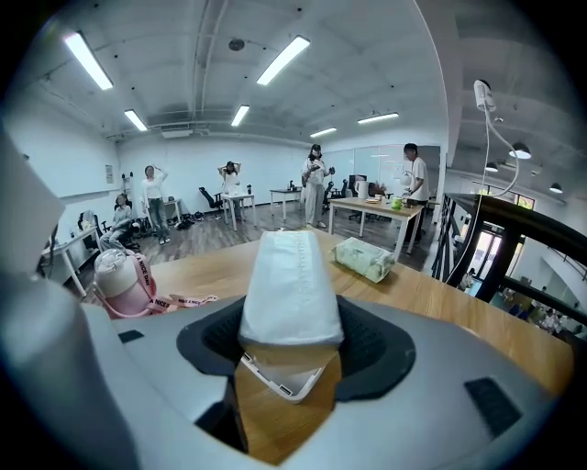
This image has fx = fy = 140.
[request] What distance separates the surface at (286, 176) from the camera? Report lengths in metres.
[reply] roughly 5.548 m
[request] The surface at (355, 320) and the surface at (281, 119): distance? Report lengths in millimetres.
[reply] roughly 6299 mm
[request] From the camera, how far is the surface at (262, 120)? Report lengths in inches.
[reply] roughly 169.0 in
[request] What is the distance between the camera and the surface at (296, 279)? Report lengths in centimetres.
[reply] roughly 8.1 cm
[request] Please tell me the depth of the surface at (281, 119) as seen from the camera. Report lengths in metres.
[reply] roughly 4.551 m
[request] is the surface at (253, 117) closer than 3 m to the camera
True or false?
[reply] false
